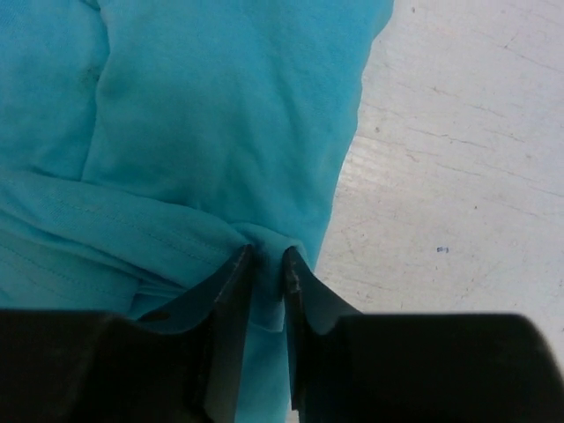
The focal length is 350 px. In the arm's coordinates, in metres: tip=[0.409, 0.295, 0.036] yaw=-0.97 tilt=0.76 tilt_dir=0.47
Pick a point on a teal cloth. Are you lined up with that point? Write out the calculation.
Teal cloth: at (177, 132)
Going straight down, the gripper lands at: (267, 255)
Offset right in the image ~ -0.036 m
Offset up in the image ~ 0.050 m
Image right, in the arm's axes = (cos(yaw), sin(yaw)) = (cos(-0.97), sin(-0.97)) = (0.565, -0.825)
Image up, in the arm's axes = (-sin(yaw), cos(yaw)) = (0.825, 0.565)
Move = offset right * image right + offset up * image up = -0.036 * (0.565, -0.825) + 0.050 * (0.825, 0.565) = (0.021, 0.058) m
Target = tip + move = (0.409, 0.295) + (0.021, 0.058) = (0.430, 0.353) m
Distance to move = sqrt(0.021**2 + 0.058**2) = 0.062 m
Lined up (within 0.02 m)? 0.062 >= 0.02, so no
